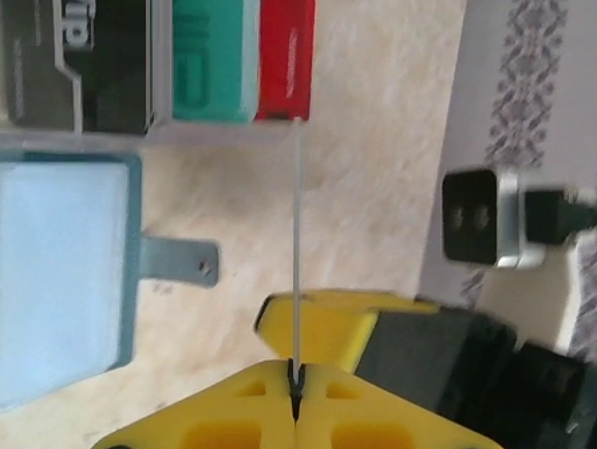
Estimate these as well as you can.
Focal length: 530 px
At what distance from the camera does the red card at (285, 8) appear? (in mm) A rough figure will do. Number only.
220

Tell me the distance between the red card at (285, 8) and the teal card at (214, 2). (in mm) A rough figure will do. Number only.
37

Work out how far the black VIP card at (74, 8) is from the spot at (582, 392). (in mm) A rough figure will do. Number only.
207

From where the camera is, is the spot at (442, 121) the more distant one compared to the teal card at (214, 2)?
Yes

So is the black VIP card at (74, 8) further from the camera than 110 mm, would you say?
Yes

